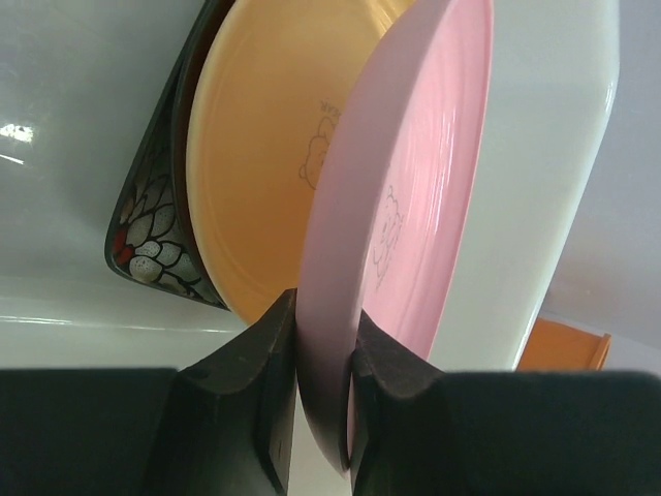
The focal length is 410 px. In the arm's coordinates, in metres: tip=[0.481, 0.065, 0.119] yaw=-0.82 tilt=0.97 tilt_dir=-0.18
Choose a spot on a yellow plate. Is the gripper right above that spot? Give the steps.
Yellow plate: at (244, 237)
Going straight down, the gripper lands at: (244, 270)
Gap right in the image ≈ 0.002 m
Gap up in the image ≈ 0.014 m
Image right, in the arm's axes = (cos(yaw), sin(yaw)) = (cos(-0.82), sin(-0.82)) = (0.682, -0.731)
Image up, in the arm's axes = (-sin(yaw), cos(yaw)) = (0.731, 0.682)
Move = gap right * image right + gap up * image up = 0.002 * (0.682, -0.731) + 0.014 * (0.731, 0.682) = (0.012, 0.008) m
Goal = tip + move = (0.481, 0.065) + (0.012, 0.008) = (0.493, 0.073) m
Length of the move = sqrt(0.012^2 + 0.008^2) = 0.014 m
Lined up (within 0.02 m)? 0.014 < 0.02, so yes
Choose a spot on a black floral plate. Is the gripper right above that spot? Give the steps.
Black floral plate: at (150, 250)
Going straight down, the gripper lands at: (244, 270)
Gap right in the image ≈ -0.025 m
Gap up in the image ≈ 0.008 m
Image right, in the arm's axes = (cos(yaw), sin(yaw)) = (cos(-0.82), sin(-0.82)) = (0.682, -0.731)
Image up, in the arm's axes = (-sin(yaw), cos(yaw)) = (0.731, 0.682)
Move = gap right * image right + gap up * image up = -0.025 * (0.682, -0.731) + 0.008 * (0.731, 0.682) = (-0.011, 0.024) m
Goal = tip + move = (0.481, 0.065) + (-0.011, 0.024) = (0.470, 0.089) m
Length of the move = sqrt((-0.011)^2 + 0.024^2) = 0.026 m
Lined up (within 0.02 m)? 0.026 >= 0.02, so no
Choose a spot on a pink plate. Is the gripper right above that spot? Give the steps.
Pink plate: at (418, 64)
Going straight down, the gripper lands at: (244, 270)
Gap right in the image ≈ -0.008 m, after correcting for the viewing angle (in raw pixels, the point is right of the landing spot)
Gap up in the image ≈ 0.078 m
Image right, in the arm's axes = (cos(yaw), sin(yaw)) = (cos(-0.82), sin(-0.82)) = (0.682, -0.731)
Image up, in the arm's axes = (-sin(yaw), cos(yaw)) = (0.731, 0.682)
Move = gap right * image right + gap up * image up = -0.008 * (0.682, -0.731) + 0.078 * (0.731, 0.682) = (0.052, 0.059) m
Goal = tip + move = (0.481, 0.065) + (0.052, 0.059) = (0.533, 0.124) m
Length of the move = sqrt(0.052^2 + 0.059^2) = 0.079 m
Lined up (within 0.02 m)? 0.079 >= 0.02, so no
